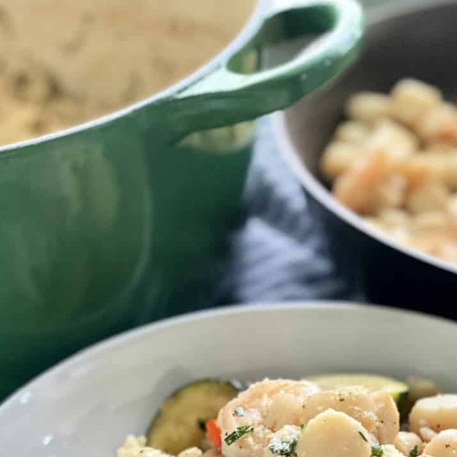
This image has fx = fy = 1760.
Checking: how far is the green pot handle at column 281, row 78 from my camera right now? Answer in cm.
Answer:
Approx. 62.8 cm.
